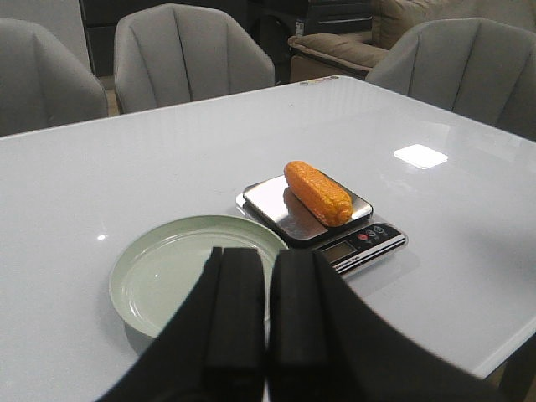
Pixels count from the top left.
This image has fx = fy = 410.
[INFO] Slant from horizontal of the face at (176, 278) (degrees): 3
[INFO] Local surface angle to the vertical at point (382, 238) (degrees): 88
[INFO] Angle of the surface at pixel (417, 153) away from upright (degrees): 90
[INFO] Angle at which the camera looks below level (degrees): 33
